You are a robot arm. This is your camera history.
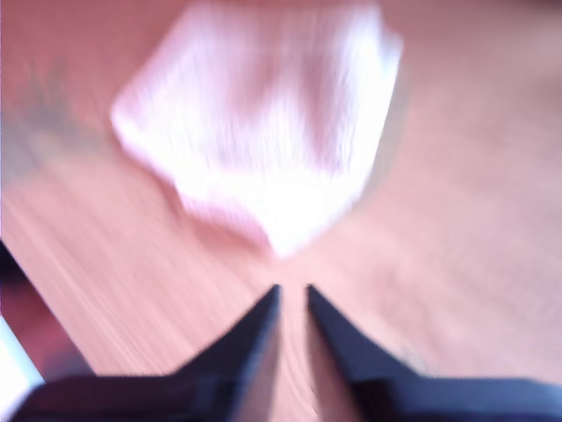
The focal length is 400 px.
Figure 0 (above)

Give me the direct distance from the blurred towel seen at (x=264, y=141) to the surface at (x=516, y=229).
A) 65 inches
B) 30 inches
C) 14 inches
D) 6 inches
D) 6 inches

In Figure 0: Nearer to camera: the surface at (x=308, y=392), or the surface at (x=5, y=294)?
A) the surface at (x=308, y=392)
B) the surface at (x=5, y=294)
A) the surface at (x=308, y=392)

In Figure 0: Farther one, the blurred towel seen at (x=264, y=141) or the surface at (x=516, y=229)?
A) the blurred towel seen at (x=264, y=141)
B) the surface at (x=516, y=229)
A) the blurred towel seen at (x=264, y=141)

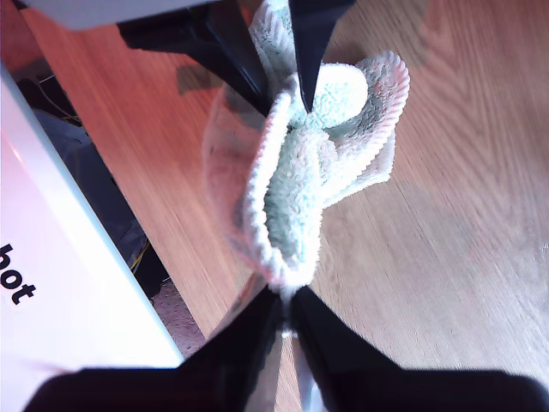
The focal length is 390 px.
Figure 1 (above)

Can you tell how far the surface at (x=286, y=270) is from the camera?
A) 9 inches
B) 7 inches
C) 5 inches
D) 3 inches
C) 5 inches

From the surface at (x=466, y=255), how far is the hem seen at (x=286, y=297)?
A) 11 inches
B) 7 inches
A) 11 inches

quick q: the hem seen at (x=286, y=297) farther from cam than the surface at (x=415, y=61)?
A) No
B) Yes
A) No

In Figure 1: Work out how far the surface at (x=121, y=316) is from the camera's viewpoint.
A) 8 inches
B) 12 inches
B) 12 inches

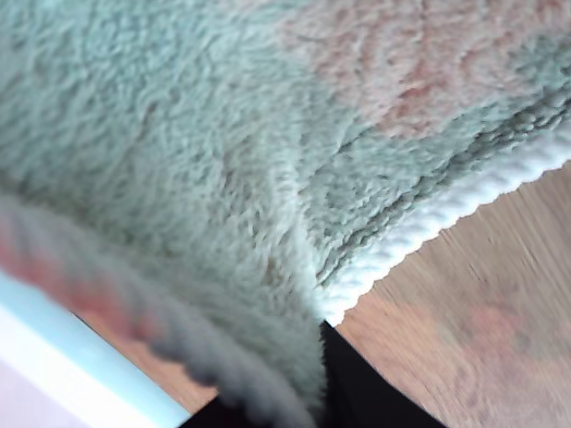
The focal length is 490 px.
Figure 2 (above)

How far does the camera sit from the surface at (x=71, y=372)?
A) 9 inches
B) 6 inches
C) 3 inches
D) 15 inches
A) 9 inches

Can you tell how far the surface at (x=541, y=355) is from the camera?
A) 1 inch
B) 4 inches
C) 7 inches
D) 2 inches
C) 7 inches

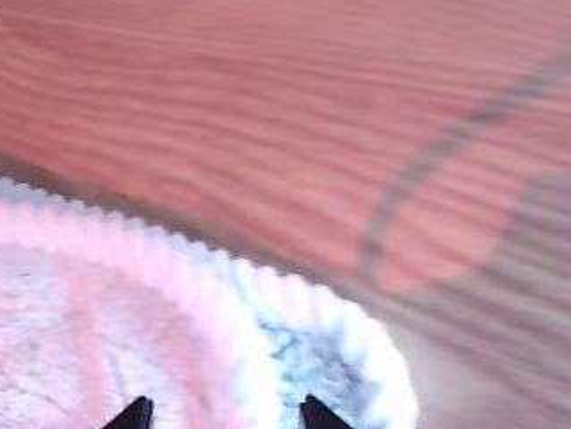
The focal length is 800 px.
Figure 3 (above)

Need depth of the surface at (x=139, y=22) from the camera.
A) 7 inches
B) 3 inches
A) 7 inches

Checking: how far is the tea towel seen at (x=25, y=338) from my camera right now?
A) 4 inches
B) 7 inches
B) 7 inches

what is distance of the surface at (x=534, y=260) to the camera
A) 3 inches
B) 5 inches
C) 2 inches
B) 5 inches

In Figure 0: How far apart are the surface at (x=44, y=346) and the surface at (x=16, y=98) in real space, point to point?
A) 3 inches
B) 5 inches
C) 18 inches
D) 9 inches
D) 9 inches

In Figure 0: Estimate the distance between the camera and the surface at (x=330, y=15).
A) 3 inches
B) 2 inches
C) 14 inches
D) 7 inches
C) 14 inches

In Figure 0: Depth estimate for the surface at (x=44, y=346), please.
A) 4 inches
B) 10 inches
B) 10 inches

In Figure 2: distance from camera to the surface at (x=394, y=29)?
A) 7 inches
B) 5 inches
B) 5 inches

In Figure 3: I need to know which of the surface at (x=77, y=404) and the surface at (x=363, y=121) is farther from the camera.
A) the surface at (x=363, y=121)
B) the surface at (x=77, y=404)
B) the surface at (x=77, y=404)

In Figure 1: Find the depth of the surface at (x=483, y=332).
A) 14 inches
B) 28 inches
A) 14 inches

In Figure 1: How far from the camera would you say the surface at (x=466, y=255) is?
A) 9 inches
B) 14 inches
B) 14 inches

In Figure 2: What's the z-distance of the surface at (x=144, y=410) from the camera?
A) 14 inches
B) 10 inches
B) 10 inches

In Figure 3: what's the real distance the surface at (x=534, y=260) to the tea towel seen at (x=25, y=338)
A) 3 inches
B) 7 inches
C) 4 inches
C) 4 inches

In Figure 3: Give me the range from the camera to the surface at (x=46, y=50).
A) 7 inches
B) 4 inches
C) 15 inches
A) 7 inches

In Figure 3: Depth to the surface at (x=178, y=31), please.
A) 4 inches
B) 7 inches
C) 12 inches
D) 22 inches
B) 7 inches

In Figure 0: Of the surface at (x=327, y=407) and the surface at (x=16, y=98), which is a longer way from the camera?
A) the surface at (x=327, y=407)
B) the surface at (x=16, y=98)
B) the surface at (x=16, y=98)

